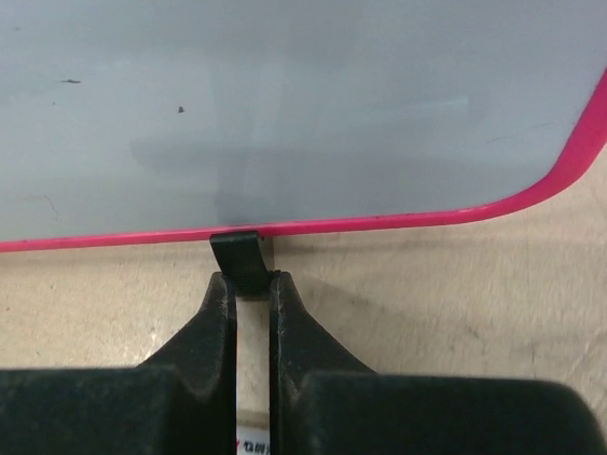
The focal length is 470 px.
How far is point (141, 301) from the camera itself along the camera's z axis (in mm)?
164

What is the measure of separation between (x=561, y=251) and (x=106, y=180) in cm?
12.5

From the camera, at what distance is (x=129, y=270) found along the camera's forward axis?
0.165m

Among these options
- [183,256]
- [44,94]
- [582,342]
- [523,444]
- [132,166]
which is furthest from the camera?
[183,256]

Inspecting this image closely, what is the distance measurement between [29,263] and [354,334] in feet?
0.416

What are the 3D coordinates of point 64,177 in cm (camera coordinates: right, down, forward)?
(-5.9, -1.2, 11.0)

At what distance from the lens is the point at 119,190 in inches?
4.54

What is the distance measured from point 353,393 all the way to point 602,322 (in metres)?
0.130

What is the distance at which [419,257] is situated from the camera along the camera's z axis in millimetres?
146

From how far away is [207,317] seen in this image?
102 millimetres

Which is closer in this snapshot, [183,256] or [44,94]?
[44,94]

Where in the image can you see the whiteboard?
(171,87)

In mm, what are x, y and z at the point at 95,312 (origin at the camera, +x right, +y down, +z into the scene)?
(-78, 32, 167)

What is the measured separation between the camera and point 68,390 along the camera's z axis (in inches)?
1.26

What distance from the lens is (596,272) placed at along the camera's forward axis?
13.6 centimetres

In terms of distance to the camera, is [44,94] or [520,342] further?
[520,342]

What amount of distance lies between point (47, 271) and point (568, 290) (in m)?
0.176

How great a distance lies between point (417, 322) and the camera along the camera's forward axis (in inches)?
5.72
